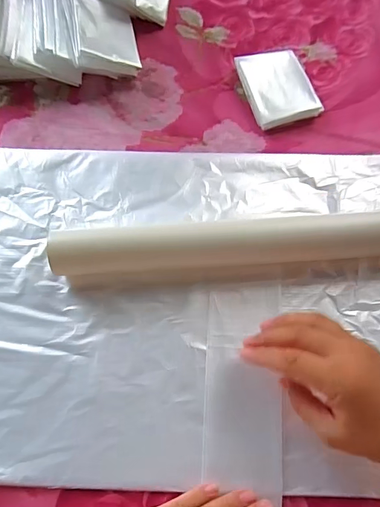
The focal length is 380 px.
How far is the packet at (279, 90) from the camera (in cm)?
39.1
